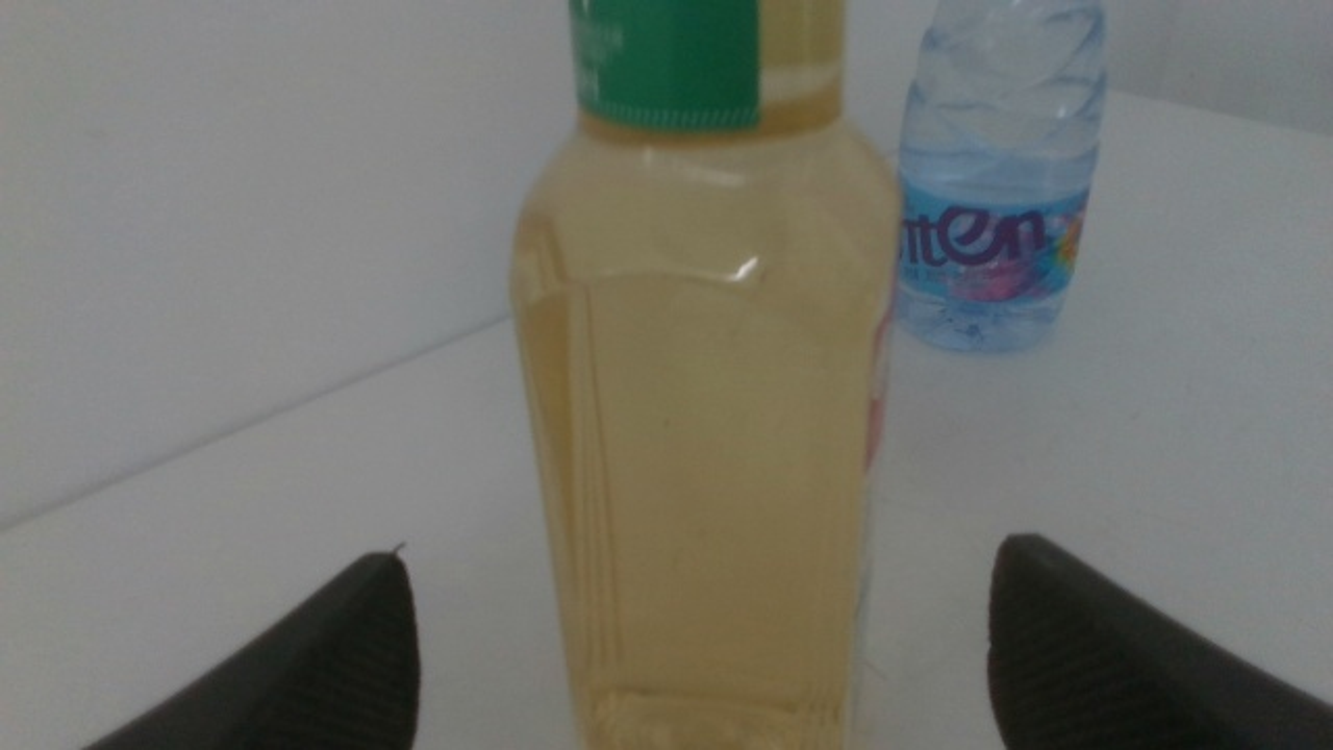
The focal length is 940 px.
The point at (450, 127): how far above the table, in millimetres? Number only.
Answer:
83
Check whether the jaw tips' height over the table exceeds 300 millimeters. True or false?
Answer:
False.
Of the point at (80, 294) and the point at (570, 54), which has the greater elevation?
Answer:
point at (570, 54)
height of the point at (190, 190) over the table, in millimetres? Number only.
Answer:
88
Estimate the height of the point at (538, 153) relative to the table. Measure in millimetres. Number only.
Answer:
62
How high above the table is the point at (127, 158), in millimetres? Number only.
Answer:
102
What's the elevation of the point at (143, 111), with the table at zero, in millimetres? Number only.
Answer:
114
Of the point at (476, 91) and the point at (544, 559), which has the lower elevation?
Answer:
point at (544, 559)
